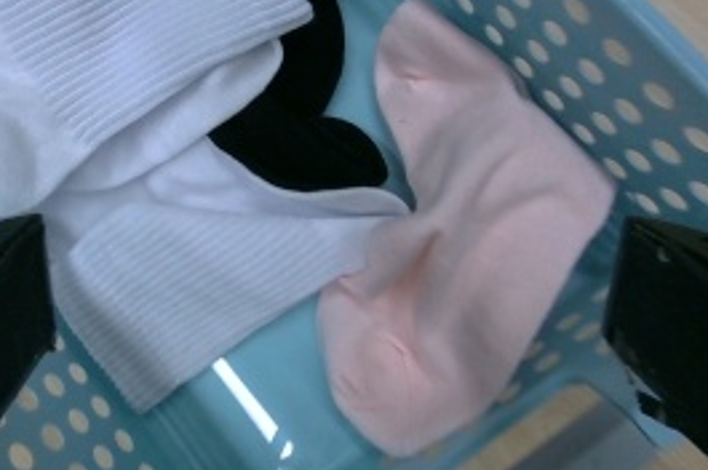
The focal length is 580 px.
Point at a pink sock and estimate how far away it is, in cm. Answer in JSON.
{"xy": [474, 249], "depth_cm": 18.0}
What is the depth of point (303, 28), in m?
0.214
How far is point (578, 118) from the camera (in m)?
0.190
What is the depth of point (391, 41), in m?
0.207
